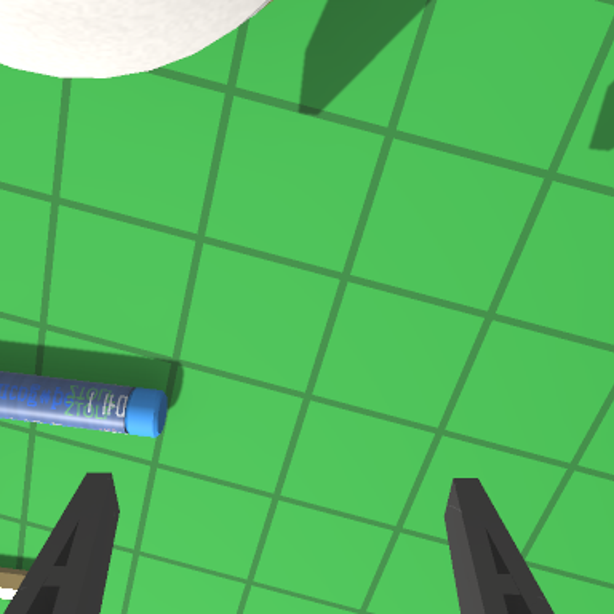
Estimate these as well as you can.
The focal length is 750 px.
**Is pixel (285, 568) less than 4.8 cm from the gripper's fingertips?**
No

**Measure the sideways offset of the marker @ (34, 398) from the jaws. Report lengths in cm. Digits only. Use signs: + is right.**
-6.7

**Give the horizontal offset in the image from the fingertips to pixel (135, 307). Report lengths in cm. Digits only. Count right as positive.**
-3.9

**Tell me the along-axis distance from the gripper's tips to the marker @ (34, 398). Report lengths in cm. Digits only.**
5.6

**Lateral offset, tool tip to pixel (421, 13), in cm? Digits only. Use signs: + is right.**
+2.8

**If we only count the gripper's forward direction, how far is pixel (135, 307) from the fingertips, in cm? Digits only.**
7.0

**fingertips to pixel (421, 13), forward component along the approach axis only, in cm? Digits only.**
7.8

